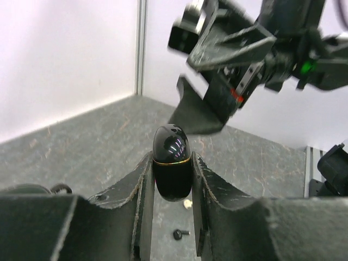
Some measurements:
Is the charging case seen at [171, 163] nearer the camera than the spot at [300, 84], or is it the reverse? charging case seen at [171, 163]
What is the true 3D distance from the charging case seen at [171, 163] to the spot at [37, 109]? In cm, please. 65.5
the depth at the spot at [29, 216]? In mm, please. 32
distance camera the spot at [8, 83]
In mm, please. 539
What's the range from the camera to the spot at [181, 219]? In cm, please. 41.1
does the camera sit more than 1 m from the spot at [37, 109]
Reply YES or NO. NO.
